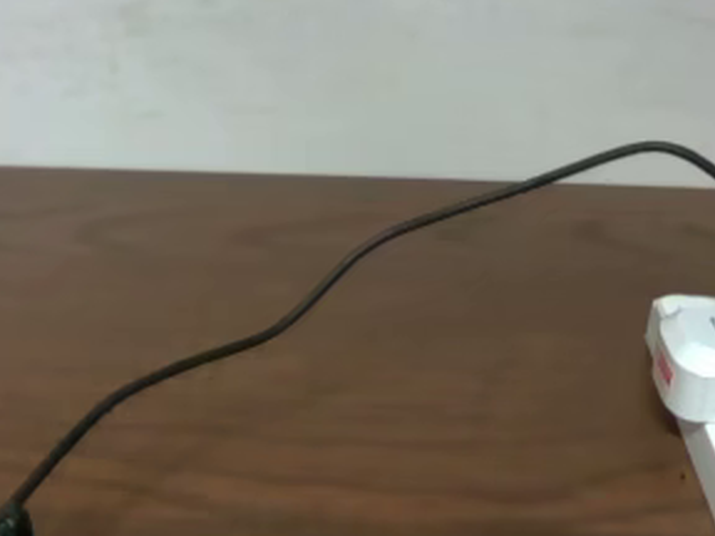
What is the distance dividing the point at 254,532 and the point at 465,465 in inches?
3.65

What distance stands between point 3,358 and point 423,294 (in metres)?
0.225

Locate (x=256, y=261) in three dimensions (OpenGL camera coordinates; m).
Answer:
(-0.061, 0.003, -0.511)

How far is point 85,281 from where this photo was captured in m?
0.497

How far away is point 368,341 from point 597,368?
0.394 feet

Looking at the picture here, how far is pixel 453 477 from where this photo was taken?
13.22 inches

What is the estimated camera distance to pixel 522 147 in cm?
60.7

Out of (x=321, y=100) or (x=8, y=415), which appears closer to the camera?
(x=8, y=415)

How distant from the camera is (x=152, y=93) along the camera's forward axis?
618 millimetres

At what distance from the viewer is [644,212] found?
1.816ft

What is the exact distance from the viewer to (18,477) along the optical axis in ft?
1.154

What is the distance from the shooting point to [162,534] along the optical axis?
0.318 m

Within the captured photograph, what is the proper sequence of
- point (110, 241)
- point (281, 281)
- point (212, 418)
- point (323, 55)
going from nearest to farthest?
1. point (212, 418)
2. point (281, 281)
3. point (110, 241)
4. point (323, 55)

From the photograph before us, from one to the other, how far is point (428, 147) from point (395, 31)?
8.9cm

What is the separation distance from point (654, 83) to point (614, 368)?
0.269m

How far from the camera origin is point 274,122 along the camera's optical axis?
0.620 m

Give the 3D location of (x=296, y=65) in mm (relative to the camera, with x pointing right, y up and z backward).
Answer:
(-42, 146, -597)

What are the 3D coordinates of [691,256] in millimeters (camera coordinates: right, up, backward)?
(214, 7, -496)

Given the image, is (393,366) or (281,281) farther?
(281,281)

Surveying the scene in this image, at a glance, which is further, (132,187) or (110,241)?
(132,187)

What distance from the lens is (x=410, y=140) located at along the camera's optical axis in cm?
61.5

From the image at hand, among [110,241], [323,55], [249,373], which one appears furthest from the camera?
[323,55]

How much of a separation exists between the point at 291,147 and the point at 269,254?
135mm
